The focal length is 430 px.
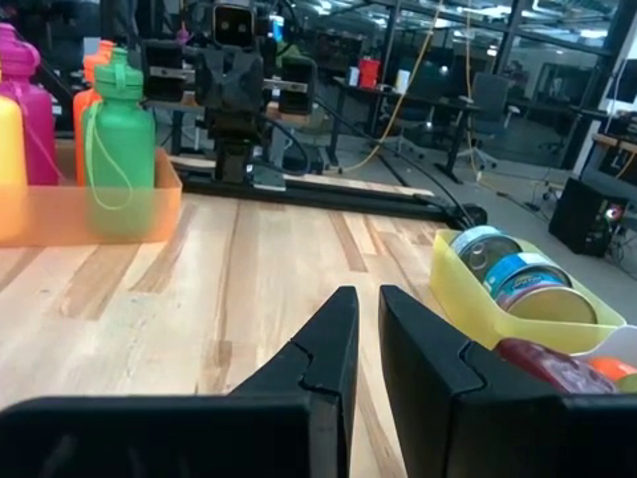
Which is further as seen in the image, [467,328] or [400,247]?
[400,247]

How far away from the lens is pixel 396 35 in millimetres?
4176

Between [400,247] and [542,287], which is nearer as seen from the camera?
[542,287]

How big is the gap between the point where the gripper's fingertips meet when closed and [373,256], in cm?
46.7

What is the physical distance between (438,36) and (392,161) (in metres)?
1.395

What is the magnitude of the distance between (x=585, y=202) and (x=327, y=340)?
3682 mm

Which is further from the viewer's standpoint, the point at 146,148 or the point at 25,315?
the point at 146,148

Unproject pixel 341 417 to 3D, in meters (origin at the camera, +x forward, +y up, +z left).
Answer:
(0.064, -0.027, -0.004)

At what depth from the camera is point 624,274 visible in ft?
9.830

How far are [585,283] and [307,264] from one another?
284.7cm

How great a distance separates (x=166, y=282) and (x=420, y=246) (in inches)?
14.19

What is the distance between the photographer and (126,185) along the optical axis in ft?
1.571

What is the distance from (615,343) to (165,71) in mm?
505

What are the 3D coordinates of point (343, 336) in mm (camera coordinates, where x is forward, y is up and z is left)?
(77, -17, -4)

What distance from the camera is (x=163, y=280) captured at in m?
0.439

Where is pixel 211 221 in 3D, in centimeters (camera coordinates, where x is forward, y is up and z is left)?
(59.2, 2.4, 14.4)

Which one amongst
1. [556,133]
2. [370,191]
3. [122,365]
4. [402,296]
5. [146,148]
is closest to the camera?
[402,296]

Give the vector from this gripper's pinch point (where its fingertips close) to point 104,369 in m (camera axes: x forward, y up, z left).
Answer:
(0.212, -0.078, 0.172)

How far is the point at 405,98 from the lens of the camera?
389.5 cm

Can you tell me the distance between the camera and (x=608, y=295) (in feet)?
8.629

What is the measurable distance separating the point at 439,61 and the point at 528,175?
169.2 cm

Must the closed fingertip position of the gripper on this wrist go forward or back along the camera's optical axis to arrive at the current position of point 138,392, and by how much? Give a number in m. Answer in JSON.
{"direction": "forward", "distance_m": 0.198}

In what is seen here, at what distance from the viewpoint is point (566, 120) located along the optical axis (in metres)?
4.734

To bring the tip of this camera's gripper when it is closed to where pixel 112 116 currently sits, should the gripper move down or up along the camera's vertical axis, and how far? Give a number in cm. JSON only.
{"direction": "up", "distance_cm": 14.4}

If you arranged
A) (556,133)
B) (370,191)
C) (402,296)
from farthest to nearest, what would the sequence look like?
(556,133) → (370,191) → (402,296)

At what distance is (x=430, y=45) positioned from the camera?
170.71 inches

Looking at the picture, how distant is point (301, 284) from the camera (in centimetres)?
47.8
